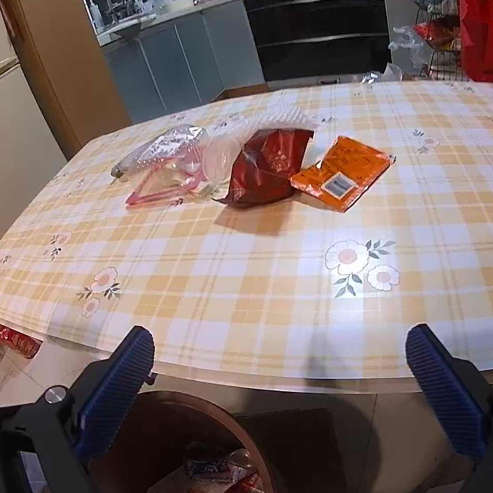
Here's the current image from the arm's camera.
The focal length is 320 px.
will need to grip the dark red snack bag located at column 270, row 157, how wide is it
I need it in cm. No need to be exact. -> 7 centimetres or so.
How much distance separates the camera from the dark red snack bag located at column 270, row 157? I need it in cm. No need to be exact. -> 35 centimetres from the camera.
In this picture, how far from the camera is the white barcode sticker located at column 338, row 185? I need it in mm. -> Approximately 330 millimetres.
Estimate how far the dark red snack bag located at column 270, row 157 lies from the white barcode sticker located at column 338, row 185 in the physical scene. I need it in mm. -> They're about 84 millimetres apart.
